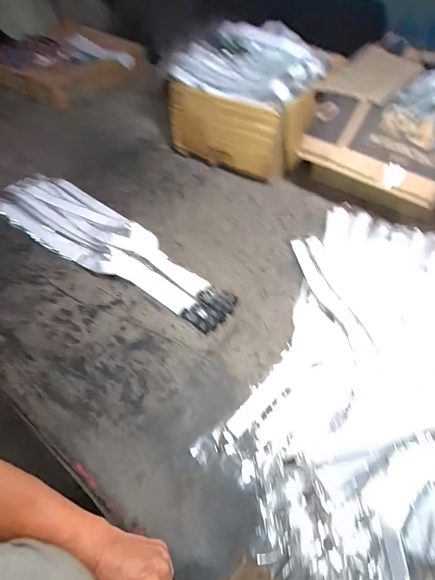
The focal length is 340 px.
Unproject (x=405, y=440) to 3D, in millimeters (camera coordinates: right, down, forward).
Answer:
(248, 199, 448)

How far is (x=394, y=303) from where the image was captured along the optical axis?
64.0 centimetres

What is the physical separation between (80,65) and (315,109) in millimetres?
949

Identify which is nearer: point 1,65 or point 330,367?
point 330,367

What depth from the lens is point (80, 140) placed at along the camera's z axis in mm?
1280

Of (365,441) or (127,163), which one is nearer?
(365,441)

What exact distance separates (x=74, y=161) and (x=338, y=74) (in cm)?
99.4

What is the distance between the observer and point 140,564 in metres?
0.378

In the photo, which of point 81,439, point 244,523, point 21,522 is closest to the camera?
point 21,522

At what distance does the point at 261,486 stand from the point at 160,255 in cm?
49.3

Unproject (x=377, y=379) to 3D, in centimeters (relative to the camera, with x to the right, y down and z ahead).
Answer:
(24.6, 13.8, 52.2)

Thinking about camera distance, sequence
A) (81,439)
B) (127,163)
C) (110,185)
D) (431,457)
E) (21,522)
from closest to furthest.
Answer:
(21,522), (431,457), (81,439), (110,185), (127,163)

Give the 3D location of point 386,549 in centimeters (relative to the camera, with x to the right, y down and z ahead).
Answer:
(20.9, 32.0, 42.1)

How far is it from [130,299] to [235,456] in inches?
14.99

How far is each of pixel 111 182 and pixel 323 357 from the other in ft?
2.619

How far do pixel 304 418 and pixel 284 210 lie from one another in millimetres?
553

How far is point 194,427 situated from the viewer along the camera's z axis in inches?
22.05

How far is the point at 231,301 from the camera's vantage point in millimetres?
715

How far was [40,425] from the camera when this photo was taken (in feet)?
1.855

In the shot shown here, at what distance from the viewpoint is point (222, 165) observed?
101.8 centimetres

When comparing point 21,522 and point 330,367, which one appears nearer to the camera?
point 21,522

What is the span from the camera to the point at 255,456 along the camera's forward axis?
52.4 centimetres

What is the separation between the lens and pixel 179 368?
0.631 metres
